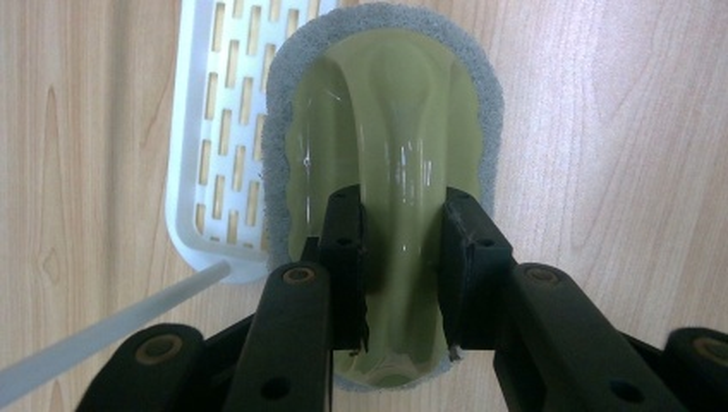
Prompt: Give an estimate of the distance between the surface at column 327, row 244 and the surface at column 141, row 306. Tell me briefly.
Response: Straight-line distance, the surface at column 327, row 244 to the surface at column 141, row 306: 3.3 inches.

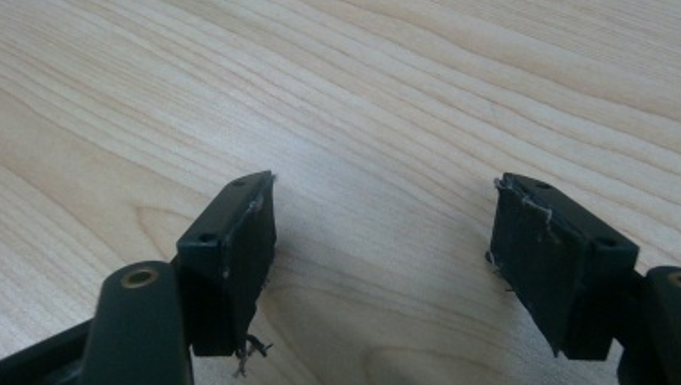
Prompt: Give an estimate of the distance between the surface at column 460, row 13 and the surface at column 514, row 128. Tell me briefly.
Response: Straight-line distance, the surface at column 460, row 13 to the surface at column 514, row 128: 2.3 inches.

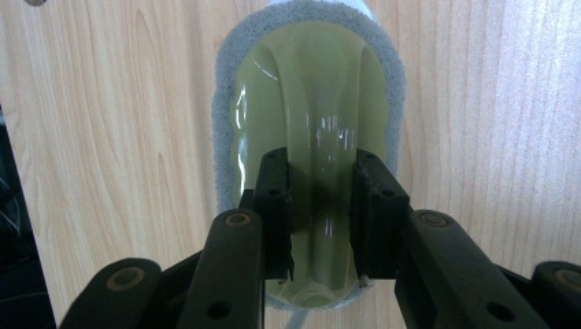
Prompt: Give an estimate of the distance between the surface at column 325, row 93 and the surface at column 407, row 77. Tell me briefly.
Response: Straight-line distance, the surface at column 325, row 93 to the surface at column 407, row 77: 3.0 inches.

